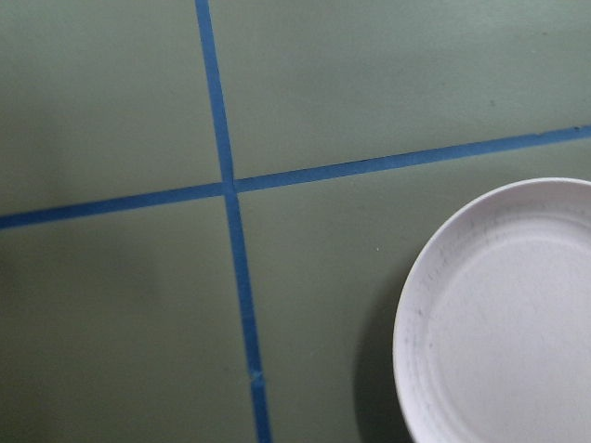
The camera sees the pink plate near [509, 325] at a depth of 11.6 inches.
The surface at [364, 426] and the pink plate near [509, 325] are 4.7 inches apart.
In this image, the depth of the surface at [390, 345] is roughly 11.5 inches.
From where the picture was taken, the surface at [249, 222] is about 11.6 inches away.
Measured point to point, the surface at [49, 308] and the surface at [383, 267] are 8.8 inches apart.
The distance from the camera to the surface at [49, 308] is 11.1 inches.
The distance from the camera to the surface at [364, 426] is 11.2 inches.
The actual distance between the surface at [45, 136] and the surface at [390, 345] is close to 10.8 inches.
